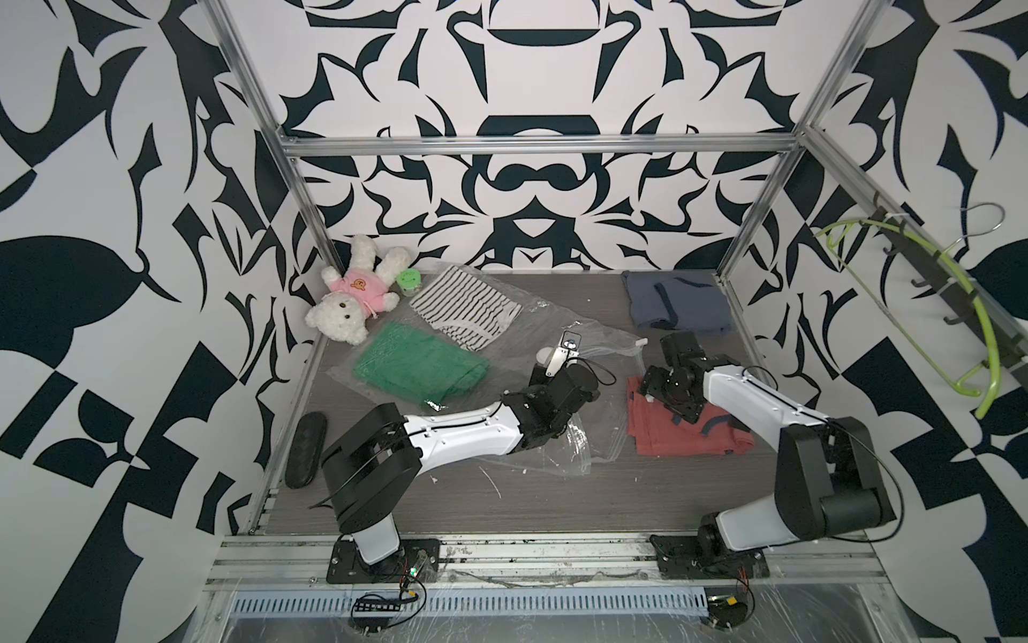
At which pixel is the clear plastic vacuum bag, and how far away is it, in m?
(468, 340), 1.052 m
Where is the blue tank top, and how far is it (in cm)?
(664, 299), 114.7 cm
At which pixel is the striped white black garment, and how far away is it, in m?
(475, 314), 1.116 m
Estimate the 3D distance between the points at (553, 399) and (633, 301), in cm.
59.5
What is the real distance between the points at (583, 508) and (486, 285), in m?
0.627
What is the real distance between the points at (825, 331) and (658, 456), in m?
0.449
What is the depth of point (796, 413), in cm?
50.3
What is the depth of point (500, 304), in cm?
113.3
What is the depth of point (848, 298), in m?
0.810
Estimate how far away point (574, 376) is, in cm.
62.9
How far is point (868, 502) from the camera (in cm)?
44.8
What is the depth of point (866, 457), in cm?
45.5
